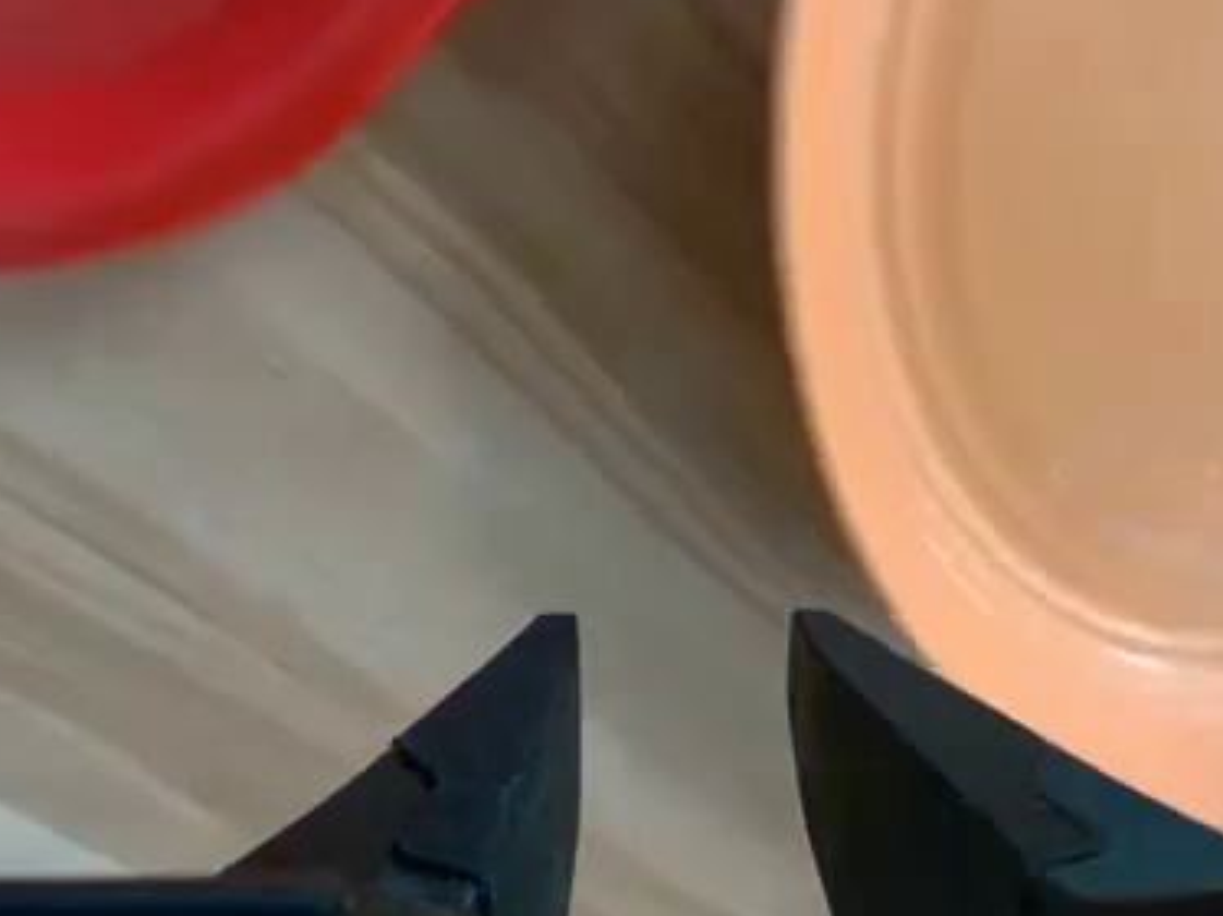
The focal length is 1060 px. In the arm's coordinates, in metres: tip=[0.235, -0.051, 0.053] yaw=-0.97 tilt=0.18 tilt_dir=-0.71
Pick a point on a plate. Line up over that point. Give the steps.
Plate: pixel (1205, 122)
Spot straight below the gripper: (576, 454)
Gap right in the picture ≈ 0.109 m
Gap up in the picture ≈ 0.053 m
Picture right, in the arm's axes = (cos(yaw), sin(yaw)) = (cos(-0.97), sin(-0.97)) = (0.565, -0.825)
Picture up, in the arm's axes = (-sin(yaw), cos(yaw)) = (0.825, 0.565)
Move = gap right · picture right + gap up · picture up = 0.109 · (0.565, -0.825) + 0.053 · (0.825, 0.565) = (0.105, -0.060) m
New position = tip + move = (0.235, -0.051) + (0.105, -0.060) = (0.340, -0.111) m
Length of the move = √(0.105² + (-0.060)²) = 0.121 m
Lined up to begin with (within 0.02 m)? 0.121 ≥ 0.02, so no
